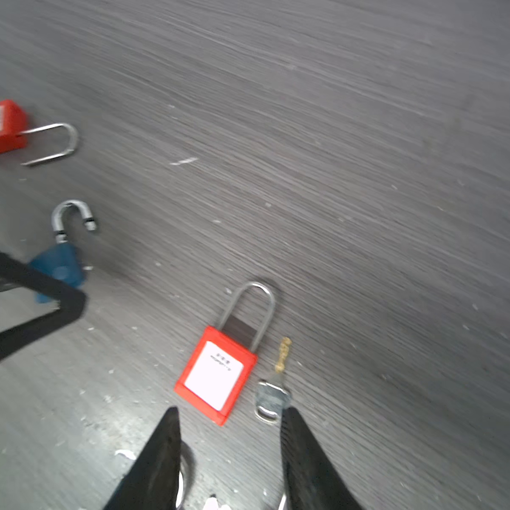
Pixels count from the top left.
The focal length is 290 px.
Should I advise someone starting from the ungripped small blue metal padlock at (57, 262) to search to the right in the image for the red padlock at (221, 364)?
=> yes
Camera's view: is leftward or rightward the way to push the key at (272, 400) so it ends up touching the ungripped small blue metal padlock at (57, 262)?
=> leftward
